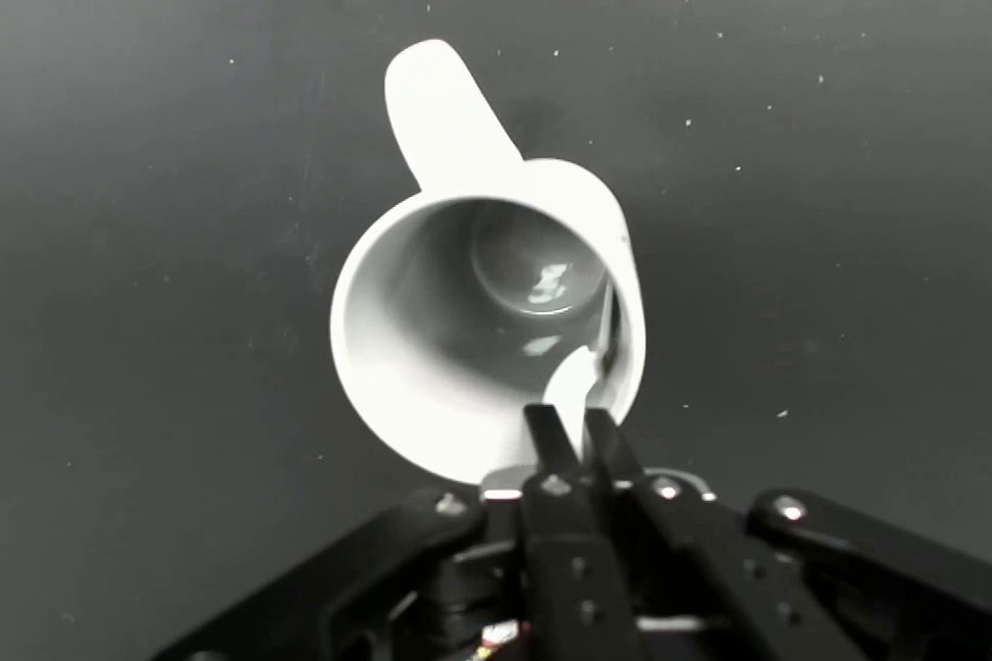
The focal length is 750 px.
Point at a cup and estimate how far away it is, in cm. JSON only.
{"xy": [485, 289], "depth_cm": 30.1}
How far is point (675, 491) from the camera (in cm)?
12.7
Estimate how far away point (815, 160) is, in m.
0.280
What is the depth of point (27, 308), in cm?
40.1
